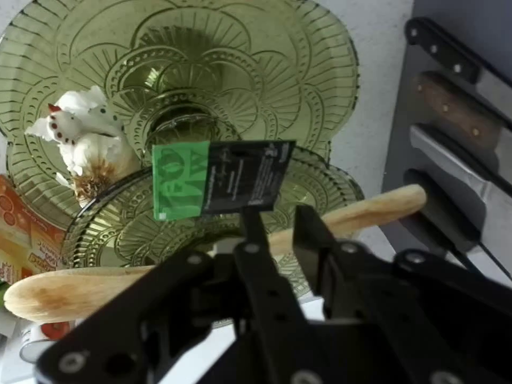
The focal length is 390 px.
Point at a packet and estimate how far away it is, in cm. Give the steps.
Pixel: (234, 176)
Edges: (153, 182), (284, 175)
Apparent size = sqrt((284 - 153)^2 + (182 - 175)^2) = 131 px
True size ≈ 7.7 cm
Distance from the camera = focal length * true size / apparent size = 390 * 7.7 / 131 = 22.9 cm
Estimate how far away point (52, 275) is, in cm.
25.4
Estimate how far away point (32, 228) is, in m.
0.49
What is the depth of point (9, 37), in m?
0.26
